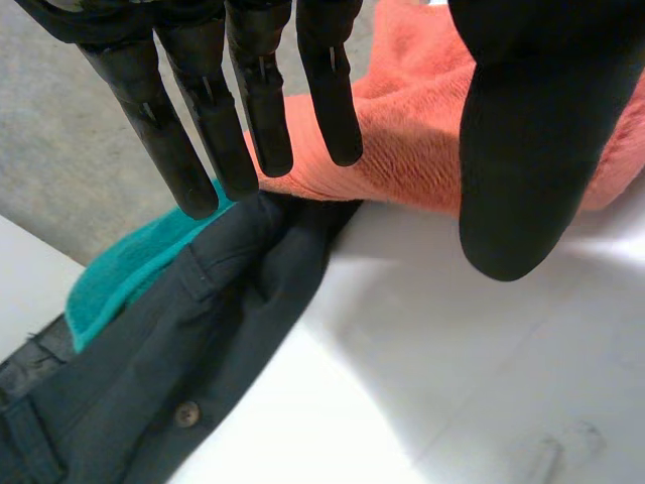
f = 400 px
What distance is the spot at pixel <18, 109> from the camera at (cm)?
About 52.5 cm.

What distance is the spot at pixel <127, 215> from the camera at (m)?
Roughly 0.594 m from the viewpoint.

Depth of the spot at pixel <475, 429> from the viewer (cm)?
It's roughly 11.9 cm from the lens.

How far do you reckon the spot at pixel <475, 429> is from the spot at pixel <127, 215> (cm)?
approx 59.4 cm

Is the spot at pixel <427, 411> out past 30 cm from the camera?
No

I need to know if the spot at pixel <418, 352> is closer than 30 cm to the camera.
Yes

